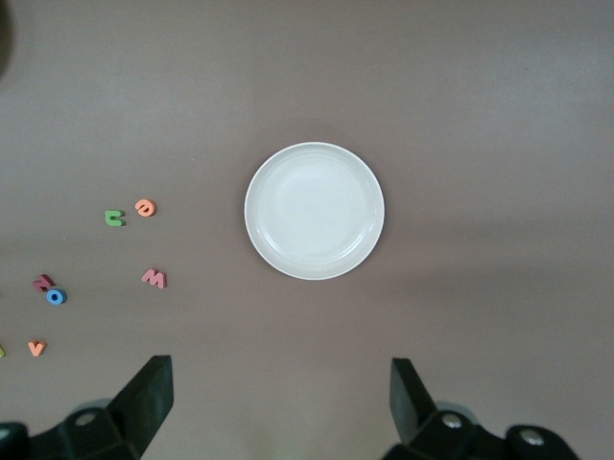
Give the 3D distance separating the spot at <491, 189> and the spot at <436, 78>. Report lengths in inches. ~7.0 inches
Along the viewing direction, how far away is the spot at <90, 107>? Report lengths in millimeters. ~526 millimeters
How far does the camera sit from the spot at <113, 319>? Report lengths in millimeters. ~596 millimeters
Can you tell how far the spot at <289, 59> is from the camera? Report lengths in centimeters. ~50.6 centimeters
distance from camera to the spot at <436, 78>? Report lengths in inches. ~19.9 inches
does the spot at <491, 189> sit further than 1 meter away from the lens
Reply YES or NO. NO
